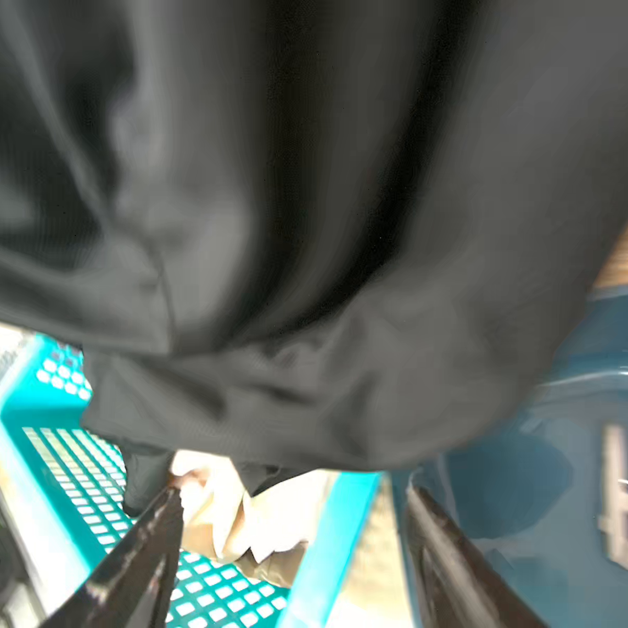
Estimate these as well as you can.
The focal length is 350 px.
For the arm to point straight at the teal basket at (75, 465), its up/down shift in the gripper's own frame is 14 cm down.
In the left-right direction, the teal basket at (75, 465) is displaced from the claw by 18 cm left.
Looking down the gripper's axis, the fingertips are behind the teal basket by 14 cm.
